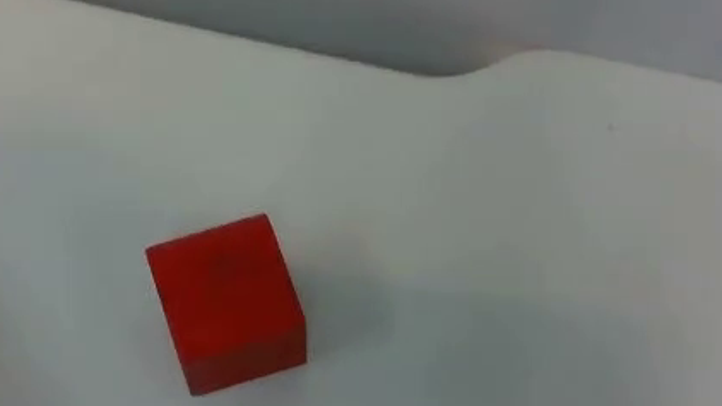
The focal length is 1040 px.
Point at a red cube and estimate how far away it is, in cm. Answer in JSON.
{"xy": [233, 314], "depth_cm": 38.2}
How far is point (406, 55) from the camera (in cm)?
51.3
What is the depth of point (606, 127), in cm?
46.5
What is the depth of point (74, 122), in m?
0.473
